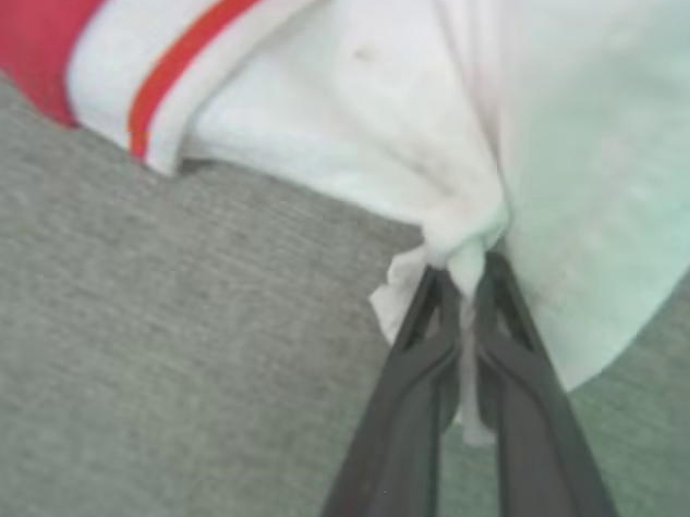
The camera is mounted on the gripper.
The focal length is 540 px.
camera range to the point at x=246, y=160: 97 mm.
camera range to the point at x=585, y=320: 92 mm.
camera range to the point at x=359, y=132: 92 mm.
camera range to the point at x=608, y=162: 87 mm.
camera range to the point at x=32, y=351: 109 mm.
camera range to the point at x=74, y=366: 108 mm.
